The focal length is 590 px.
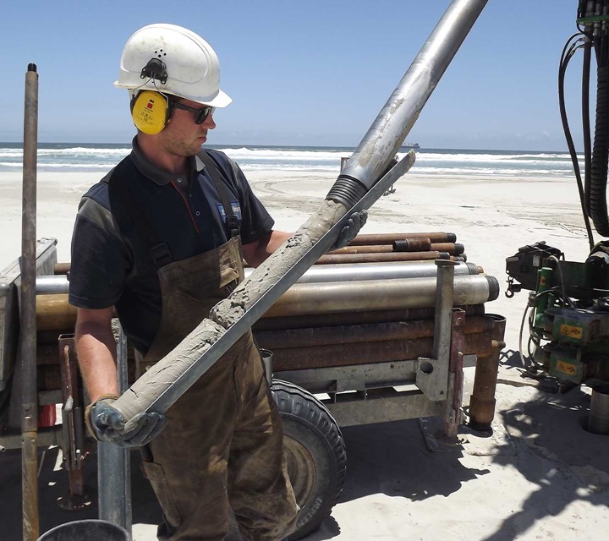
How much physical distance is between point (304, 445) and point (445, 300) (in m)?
1.09

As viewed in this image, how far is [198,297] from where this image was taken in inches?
84.8

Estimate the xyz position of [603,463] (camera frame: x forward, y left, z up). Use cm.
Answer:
(390, -196, -127)

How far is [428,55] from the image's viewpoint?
229 cm

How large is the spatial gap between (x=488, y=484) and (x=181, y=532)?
2.15 m

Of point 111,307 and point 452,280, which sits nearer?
point 111,307

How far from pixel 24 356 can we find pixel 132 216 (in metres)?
1.00

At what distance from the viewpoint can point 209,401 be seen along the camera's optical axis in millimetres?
2188

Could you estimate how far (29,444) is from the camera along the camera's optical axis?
2.56 meters

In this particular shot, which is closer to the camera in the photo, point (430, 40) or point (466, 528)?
point (430, 40)

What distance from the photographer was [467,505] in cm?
346

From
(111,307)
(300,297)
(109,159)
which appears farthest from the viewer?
(109,159)

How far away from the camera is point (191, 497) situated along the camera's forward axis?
223 cm

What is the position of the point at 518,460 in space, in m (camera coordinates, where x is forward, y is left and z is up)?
(3.93, -1.41, -1.25)

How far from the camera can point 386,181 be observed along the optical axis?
2057 millimetres

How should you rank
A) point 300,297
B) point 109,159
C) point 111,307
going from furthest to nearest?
1. point 109,159
2. point 300,297
3. point 111,307

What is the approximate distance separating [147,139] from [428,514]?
256cm

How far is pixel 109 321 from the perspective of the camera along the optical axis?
2.04m

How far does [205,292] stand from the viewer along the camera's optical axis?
217 centimetres

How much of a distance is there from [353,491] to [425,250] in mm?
1846

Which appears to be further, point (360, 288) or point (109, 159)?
point (109, 159)

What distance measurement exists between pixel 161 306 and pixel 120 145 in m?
81.1

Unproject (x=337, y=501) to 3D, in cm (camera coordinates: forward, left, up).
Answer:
(347, -19, -135)
